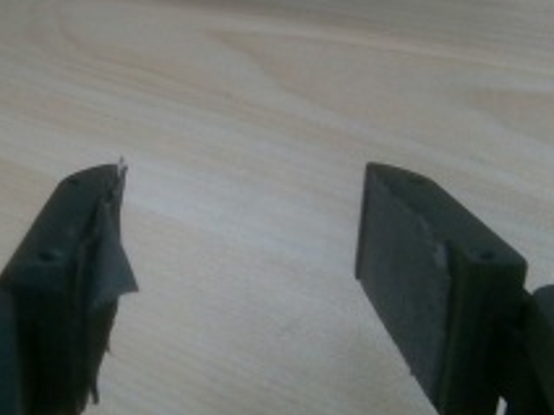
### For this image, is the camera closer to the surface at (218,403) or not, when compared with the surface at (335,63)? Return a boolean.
true

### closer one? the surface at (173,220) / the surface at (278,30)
the surface at (173,220)

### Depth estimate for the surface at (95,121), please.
18.5cm

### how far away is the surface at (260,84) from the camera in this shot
18.2cm

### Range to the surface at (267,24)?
19.2cm

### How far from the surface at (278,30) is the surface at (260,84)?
2.3cm

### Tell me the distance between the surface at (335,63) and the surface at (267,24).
2.9cm

